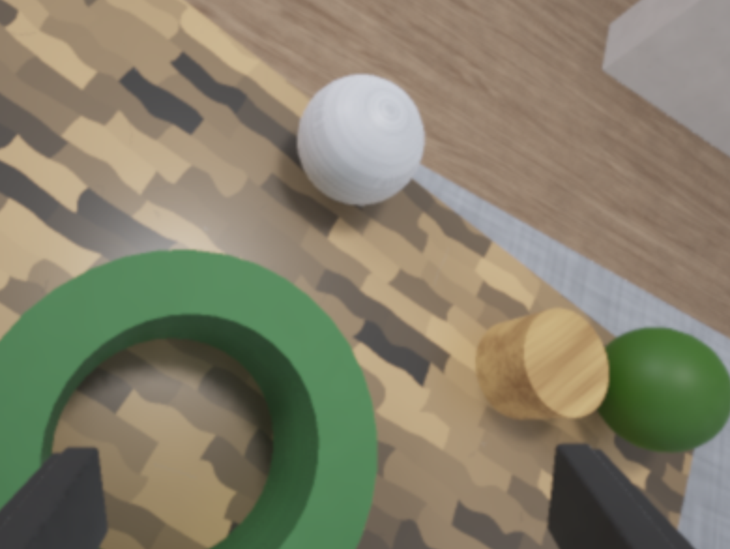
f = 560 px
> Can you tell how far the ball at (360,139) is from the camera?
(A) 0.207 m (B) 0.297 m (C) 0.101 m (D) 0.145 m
(A) 0.207 m
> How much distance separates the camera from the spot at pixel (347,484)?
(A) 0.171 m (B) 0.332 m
(A) 0.171 m
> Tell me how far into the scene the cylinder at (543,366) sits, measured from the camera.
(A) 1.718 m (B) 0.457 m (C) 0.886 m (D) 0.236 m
(D) 0.236 m
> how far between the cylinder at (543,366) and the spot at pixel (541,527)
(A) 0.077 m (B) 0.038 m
(A) 0.077 m
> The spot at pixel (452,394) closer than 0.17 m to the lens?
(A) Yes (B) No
(B) No
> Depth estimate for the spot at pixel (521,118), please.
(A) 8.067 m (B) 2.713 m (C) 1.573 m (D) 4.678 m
(C) 1.573 m
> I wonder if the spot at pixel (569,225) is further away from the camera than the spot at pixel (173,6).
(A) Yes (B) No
(A) Yes
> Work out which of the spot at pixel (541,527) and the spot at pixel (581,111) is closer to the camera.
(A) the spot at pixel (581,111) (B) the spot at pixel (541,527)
(B) the spot at pixel (541,527)
